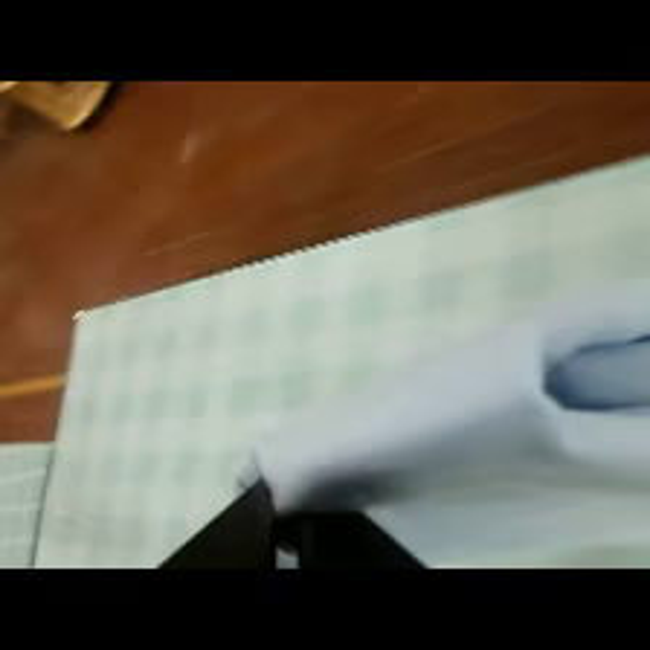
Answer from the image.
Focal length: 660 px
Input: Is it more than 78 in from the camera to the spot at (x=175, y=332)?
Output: nope
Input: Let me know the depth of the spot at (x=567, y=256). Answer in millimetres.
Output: 517 mm or so.
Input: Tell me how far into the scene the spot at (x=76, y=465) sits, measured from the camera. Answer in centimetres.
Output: I'd estimate 91.8 cm.
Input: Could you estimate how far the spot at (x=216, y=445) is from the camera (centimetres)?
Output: That's 74.0 cm.
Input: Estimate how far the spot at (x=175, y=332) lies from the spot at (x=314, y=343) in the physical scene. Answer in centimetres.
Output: They're about 23.3 cm apart.
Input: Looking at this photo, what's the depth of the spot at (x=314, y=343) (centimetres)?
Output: Maybe 67.2 cm.
